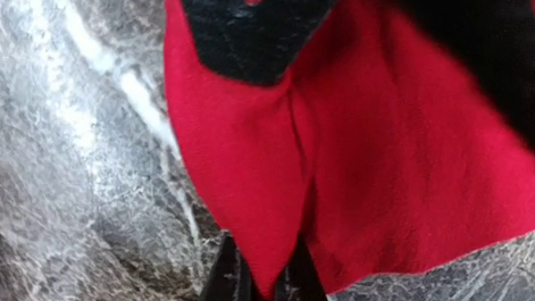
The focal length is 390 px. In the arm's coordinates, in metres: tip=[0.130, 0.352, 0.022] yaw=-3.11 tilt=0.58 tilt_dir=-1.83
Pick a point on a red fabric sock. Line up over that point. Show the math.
Red fabric sock: pixel (377, 156)
Spot straight below the gripper: (252, 230)
Gap right in the picture: about 0.031 m
Gap up in the picture: about 0.018 m
Picture right, in the arm's axes = (cos(yaw), sin(yaw)) = (cos(-3.11), sin(-3.11)) = (-1.000, -0.032)
Picture up, in the arm's axes = (-sin(yaw), cos(yaw)) = (0.032, -1.000)
Move = gap right * picture right + gap up * picture up = 0.031 * (-1.000, -0.032) + 0.018 * (0.032, -1.000) = (-0.030, -0.019) m
New position = tip + move = (0.130, 0.352) + (-0.030, -0.019) = (0.100, 0.333) m
Length of the move = sqrt((-0.030)^2 + (-0.019)^2) = 0.036 m
Already lined up (within 0.02 m)? 0.036 >= 0.02, so no
